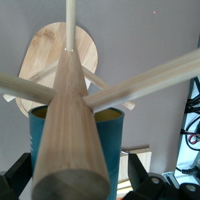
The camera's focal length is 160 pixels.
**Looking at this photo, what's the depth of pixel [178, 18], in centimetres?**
31.5cm

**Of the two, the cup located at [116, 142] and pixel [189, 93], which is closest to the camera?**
The cup located at [116, 142]

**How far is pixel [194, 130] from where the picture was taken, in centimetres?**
47.3cm

